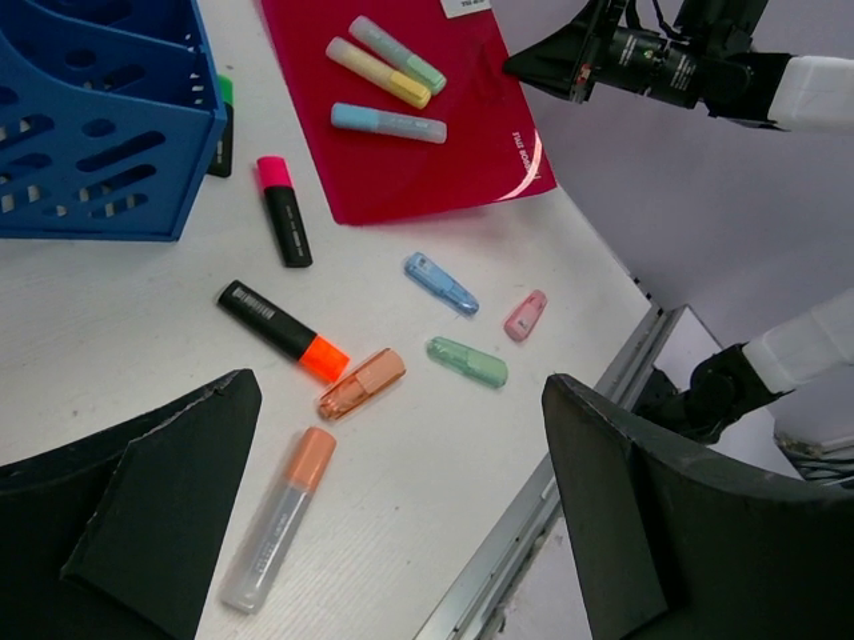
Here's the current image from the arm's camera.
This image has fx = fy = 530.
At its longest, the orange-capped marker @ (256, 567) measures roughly 4.6 inches.
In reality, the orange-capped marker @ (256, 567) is 1.0 inches wide.
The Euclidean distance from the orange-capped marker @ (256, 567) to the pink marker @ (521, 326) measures 13.6 inches.
